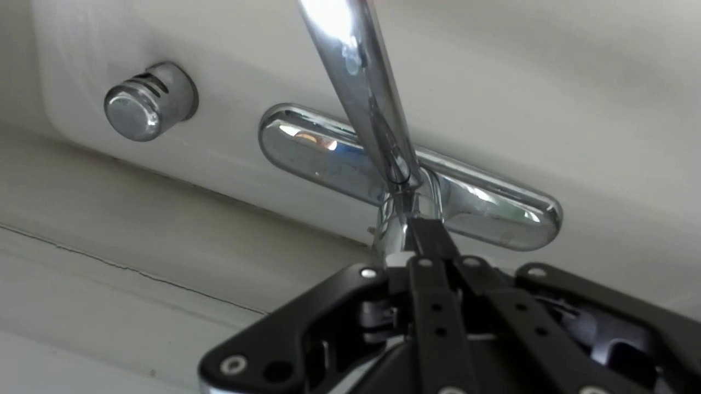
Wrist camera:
The depth of pixel <70, 192> minus the depth of pixel <3, 311> comes out to seven centimetres.
Relative to the camera, pixel <172, 335> sits at a depth of twenty-nine centimetres.
Along the camera's viewing axis, pixel <500, 24> is twenty-seven centimetres out.
The depth of pixel <161, 111> is twenty-eight centimetres.
Relative to the camera, pixel <343, 181> sits at a depth of thirty-three centimetres.
Straight-line distance, pixel <3, 311> to pixel <172, 335>: ten centimetres.
The estimated depth of pixel <45, 349> from the camera is twenty-five centimetres.
